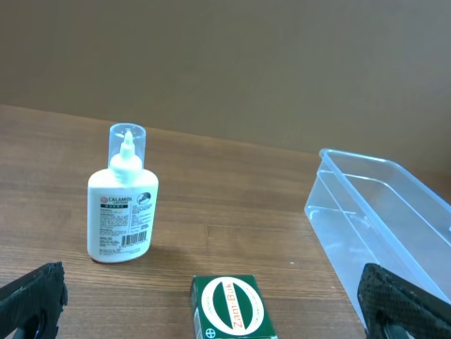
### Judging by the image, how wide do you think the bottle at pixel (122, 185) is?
60 mm

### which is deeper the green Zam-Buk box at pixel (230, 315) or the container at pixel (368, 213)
the container

